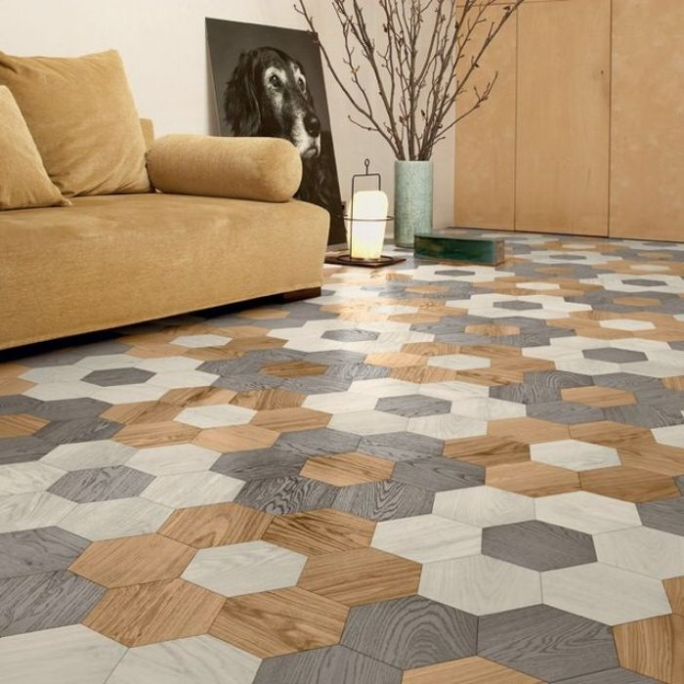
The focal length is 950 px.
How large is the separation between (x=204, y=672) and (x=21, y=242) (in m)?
1.71

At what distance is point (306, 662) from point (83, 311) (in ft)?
5.92

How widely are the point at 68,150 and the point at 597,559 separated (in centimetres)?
251

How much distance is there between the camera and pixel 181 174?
3.58 m

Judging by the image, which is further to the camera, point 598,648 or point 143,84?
point 143,84

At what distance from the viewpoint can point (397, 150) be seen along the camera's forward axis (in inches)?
201

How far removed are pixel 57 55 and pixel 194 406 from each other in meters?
2.23

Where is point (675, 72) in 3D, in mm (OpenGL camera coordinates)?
(1787, 1441, -5094)

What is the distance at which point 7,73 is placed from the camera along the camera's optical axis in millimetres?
3213

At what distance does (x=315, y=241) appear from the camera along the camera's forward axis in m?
3.54

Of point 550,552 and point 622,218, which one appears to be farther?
point 622,218

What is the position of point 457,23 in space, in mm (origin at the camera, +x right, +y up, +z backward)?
(601, 1652, -4941)

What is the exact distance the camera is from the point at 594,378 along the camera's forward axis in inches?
95.3

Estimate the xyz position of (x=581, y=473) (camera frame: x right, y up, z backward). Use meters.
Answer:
(0.44, -0.24, -1.76)

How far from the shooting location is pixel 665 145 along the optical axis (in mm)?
5207

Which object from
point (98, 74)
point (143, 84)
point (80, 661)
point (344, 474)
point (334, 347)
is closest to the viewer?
point (80, 661)

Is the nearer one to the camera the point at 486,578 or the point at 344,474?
the point at 486,578

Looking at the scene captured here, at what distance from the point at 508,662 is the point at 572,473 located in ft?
2.20

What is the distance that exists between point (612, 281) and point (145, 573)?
2.97 metres

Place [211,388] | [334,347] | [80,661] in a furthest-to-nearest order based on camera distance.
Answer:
[334,347] → [211,388] → [80,661]

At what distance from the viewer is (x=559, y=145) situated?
18.3 feet

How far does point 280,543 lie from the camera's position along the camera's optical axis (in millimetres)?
1474

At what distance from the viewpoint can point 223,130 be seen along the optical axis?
176 inches
